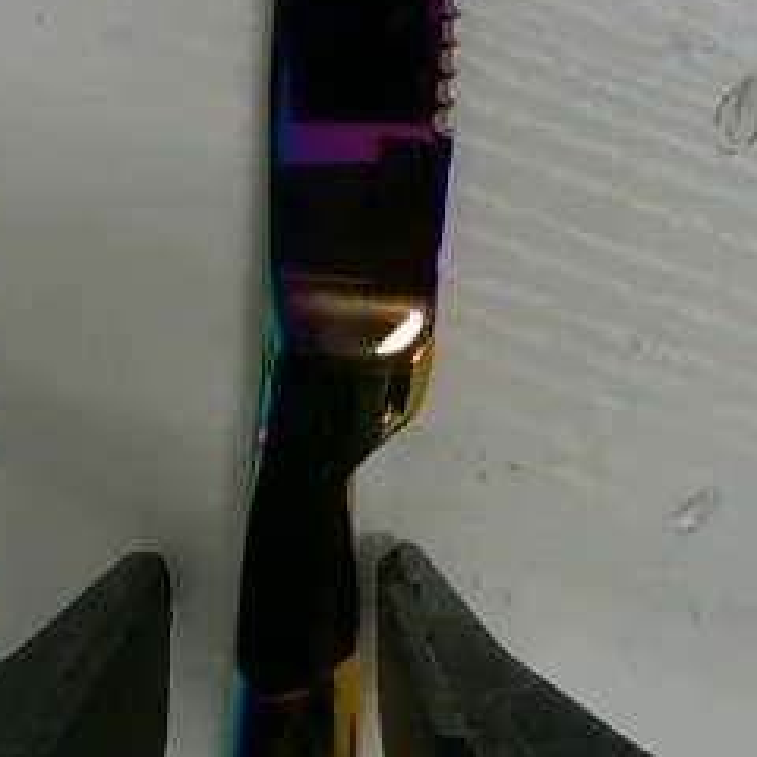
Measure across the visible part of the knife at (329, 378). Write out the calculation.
Real span ≈ 1.8 cm
Endpoints: (263, 374), (423, 386)
Apparent span = sqrt((423 - 263)^2 + (386 - 374)^2) = 160 px
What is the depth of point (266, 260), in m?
0.138
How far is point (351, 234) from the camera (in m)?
0.130
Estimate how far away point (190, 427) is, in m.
0.146
